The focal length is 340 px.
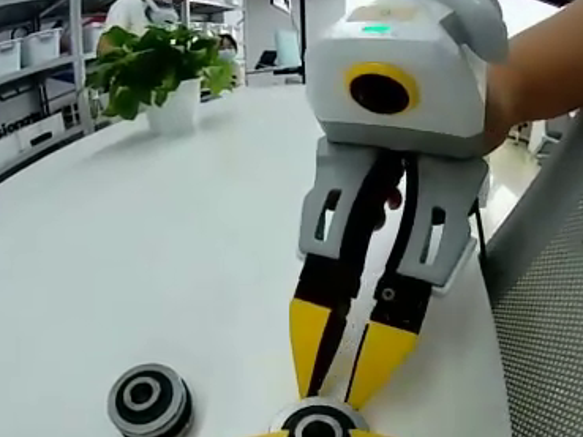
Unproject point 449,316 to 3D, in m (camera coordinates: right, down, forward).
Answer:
(0.100, 0.060, 0.188)

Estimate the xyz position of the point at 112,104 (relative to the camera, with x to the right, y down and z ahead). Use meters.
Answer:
(-0.427, -0.287, 0.689)

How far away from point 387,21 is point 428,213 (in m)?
0.08

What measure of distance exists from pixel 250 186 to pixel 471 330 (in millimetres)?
292

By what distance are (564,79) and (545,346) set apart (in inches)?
7.42

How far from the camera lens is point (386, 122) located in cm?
11.1

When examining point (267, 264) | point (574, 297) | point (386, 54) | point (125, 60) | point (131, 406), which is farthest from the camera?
point (125, 60)

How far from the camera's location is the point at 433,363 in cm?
15.7

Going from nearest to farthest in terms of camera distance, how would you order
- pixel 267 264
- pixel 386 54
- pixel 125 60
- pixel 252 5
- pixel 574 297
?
pixel 386 54, pixel 574 297, pixel 267 264, pixel 125 60, pixel 252 5

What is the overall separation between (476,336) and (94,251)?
1.096ft

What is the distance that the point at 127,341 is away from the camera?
185 mm

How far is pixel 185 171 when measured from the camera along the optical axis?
476mm

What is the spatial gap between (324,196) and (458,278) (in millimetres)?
136

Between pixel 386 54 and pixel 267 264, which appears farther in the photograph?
pixel 267 264

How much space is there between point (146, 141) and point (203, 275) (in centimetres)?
61.8

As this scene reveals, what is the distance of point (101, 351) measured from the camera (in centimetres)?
17.8

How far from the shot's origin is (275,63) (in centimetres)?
198.9

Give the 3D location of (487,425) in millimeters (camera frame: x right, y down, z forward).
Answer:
(93, 97, 117)

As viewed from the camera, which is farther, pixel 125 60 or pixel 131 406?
pixel 125 60

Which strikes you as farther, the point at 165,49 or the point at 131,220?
the point at 165,49

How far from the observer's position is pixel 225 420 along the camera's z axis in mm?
136

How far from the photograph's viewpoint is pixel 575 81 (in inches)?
6.34

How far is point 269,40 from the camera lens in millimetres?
5020
